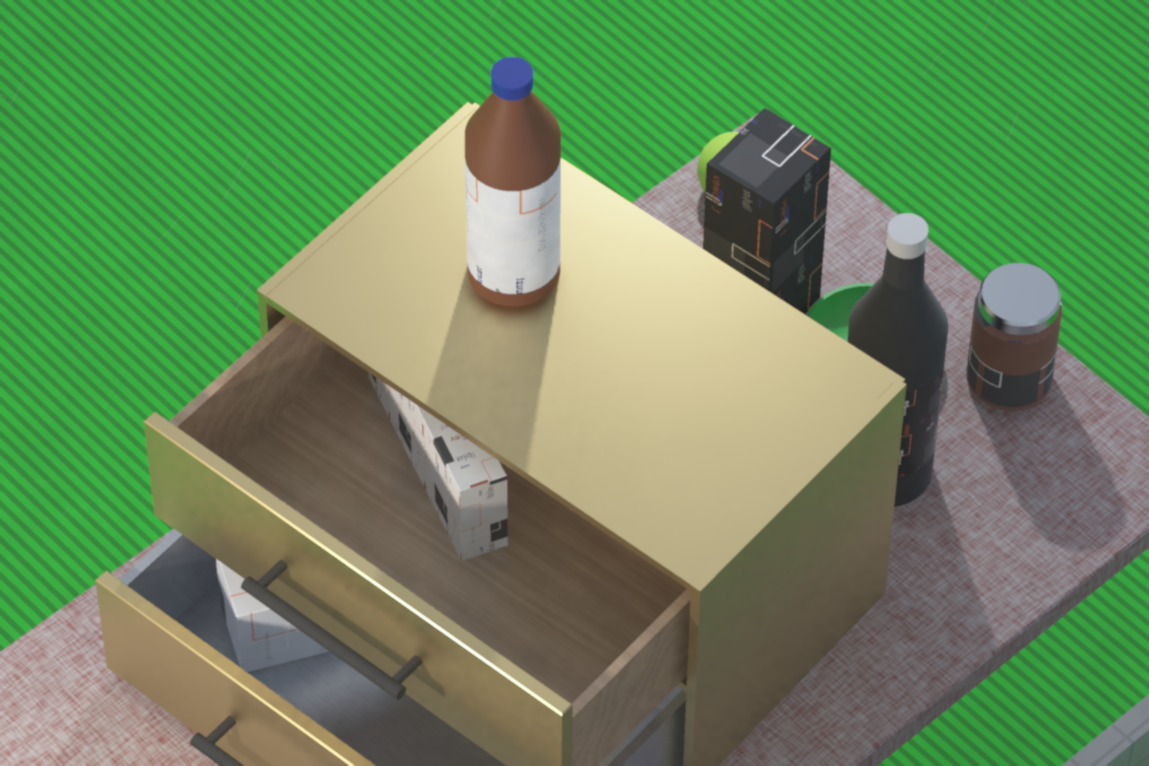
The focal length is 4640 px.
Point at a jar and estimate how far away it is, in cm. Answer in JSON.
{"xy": [1014, 336], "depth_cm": 363.6}
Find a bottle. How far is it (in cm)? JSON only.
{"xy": [513, 190], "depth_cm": 332.9}
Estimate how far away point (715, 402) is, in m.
3.38
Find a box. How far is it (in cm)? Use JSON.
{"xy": [770, 208], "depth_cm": 358.5}
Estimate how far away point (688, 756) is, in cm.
345.6
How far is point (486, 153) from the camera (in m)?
3.31
